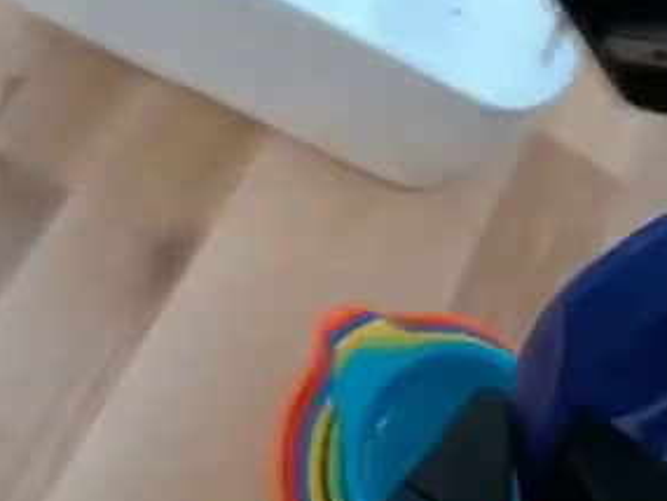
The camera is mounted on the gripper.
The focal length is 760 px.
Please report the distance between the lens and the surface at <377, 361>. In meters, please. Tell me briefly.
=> The distance between the lens and the surface at <377, 361> is 0.220 m.
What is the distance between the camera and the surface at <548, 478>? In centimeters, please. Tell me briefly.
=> The surface at <548, 478> has a depth from the camera of 8.4 cm.
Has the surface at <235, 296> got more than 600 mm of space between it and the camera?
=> no
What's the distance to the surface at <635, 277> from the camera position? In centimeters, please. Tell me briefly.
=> The surface at <635, 277> sits 9.1 cm from the camera.
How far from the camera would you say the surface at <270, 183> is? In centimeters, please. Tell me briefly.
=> The distance between the lens and the surface at <270, 183> is 29.9 cm.
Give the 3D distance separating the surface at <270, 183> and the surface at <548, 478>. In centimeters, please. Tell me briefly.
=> The distance of the surface at <270, 183> from the surface at <548, 478> is about 22.6 cm.
